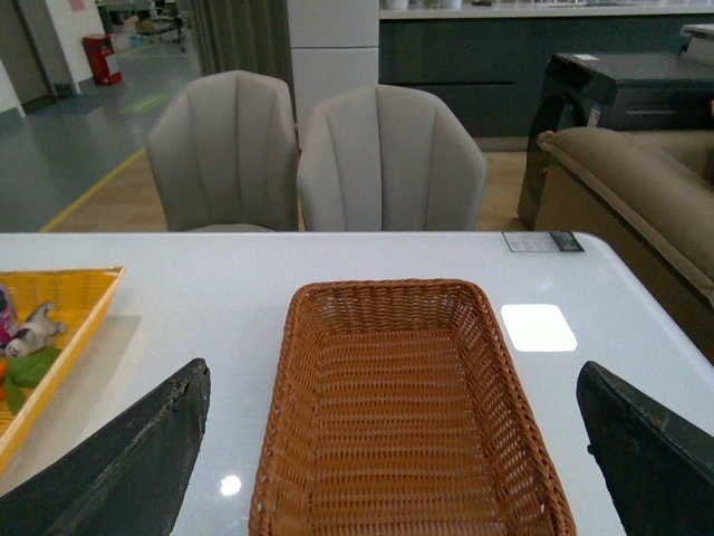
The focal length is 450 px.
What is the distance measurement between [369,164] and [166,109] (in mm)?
654

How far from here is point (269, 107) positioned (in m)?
1.29

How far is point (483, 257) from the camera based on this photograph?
773mm

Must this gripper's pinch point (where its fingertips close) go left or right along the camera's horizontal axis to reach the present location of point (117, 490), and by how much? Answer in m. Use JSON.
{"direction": "left", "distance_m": 0.044}

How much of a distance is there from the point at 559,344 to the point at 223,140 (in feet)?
3.84

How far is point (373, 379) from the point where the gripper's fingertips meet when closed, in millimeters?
433

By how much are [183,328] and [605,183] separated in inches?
46.40

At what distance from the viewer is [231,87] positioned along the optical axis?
1334 millimetres

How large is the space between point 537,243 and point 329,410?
0.52 m

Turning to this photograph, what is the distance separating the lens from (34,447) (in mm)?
466

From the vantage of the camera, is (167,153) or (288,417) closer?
(288,417)

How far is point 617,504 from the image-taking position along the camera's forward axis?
8.7cm

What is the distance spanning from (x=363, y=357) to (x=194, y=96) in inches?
44.28

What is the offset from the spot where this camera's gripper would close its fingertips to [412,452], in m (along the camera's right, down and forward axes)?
(0.047, 0.156, 0.341)

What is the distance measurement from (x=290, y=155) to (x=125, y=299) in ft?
2.43

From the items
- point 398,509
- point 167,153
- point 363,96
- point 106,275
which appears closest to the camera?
point 398,509

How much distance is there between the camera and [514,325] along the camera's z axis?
0.61 m

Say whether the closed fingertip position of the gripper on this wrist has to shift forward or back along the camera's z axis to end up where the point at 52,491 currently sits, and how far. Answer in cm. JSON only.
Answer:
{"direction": "back", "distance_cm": 3.9}

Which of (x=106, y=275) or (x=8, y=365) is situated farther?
(x=106, y=275)

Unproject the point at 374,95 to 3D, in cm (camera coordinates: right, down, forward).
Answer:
(4.4, -44.9, 111.8)

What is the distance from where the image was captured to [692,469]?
0.07m

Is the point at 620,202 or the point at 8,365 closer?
the point at 8,365

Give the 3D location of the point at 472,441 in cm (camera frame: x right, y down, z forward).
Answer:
(11.8, 17.2, 45.2)

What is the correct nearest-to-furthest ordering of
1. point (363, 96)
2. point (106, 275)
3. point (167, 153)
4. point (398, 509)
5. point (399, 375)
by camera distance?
point (398, 509) < point (399, 375) < point (106, 275) < point (363, 96) < point (167, 153)

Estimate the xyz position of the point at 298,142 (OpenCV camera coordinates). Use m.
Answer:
(-0.170, -0.380, 1.290)

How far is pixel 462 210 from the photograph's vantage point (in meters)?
1.12

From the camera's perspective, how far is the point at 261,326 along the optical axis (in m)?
0.62
